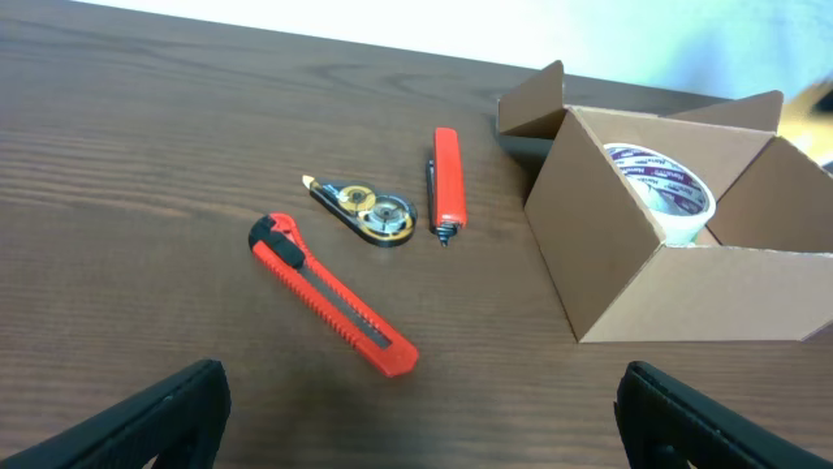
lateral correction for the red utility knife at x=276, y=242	left
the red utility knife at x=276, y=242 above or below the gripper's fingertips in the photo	above
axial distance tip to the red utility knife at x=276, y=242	0.176m
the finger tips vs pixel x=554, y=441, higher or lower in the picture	higher
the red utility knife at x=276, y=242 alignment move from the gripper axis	0.094m left, then 0.054m down
